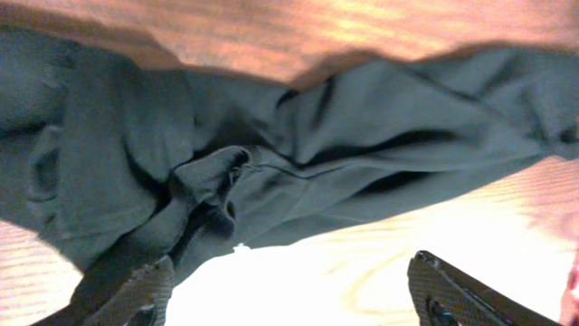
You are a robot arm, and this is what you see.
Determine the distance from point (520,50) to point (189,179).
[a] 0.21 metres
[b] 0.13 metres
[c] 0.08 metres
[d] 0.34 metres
[d] 0.34 metres

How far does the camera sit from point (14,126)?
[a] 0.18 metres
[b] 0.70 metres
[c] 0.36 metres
[a] 0.18 metres

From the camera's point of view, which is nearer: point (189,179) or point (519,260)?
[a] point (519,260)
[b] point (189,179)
[b] point (189,179)

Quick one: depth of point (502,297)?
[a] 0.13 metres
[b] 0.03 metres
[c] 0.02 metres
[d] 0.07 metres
[d] 0.07 metres

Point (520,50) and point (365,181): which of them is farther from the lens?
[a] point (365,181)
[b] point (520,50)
[b] point (520,50)

